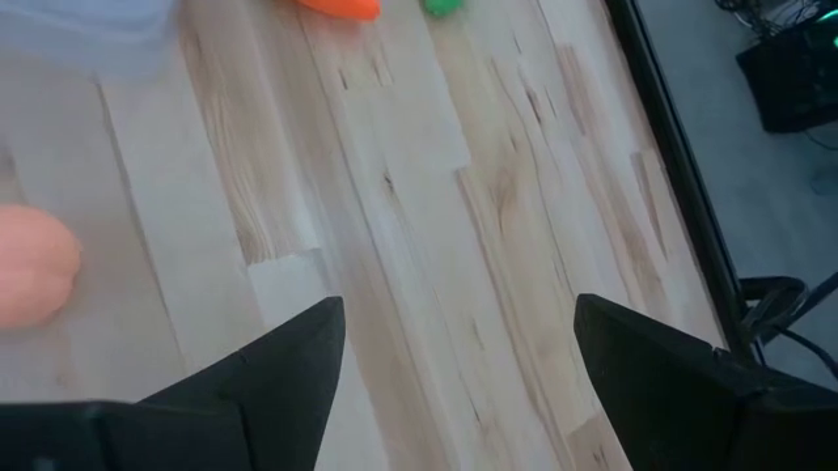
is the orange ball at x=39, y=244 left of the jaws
Yes.

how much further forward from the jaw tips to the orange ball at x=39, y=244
Still 0.067m.

